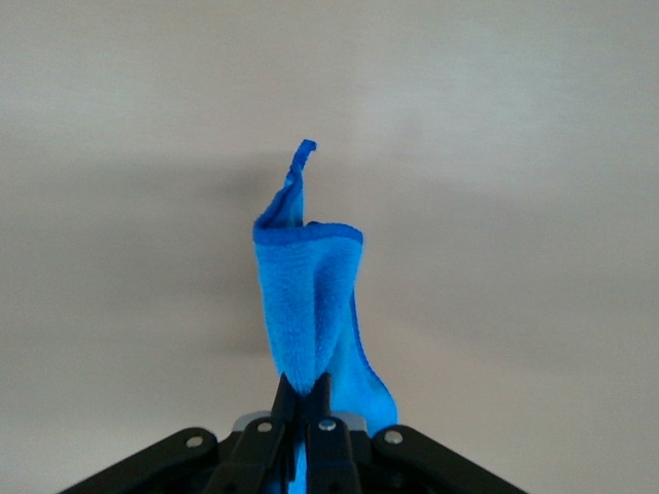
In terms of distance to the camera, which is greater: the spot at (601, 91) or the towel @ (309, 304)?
The spot at (601, 91)
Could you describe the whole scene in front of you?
A bright blue piece of cloth with a darker blue edge is pinched between the black fingers of my gripper, with one corner twisted up to a point. Behind it is a plain, pale grey-beige surface with soft shadows and a few lighter patches.
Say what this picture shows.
It shows a black gripper holding a crumpled blue cloth in front of a plain pale background.
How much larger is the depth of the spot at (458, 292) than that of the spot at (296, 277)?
230 mm
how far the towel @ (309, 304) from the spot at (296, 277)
12 mm
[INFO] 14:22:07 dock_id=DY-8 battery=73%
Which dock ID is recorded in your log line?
The dock ID is DY-8.
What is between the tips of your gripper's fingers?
A blue cloth is between the tips of my gripper's fingers.
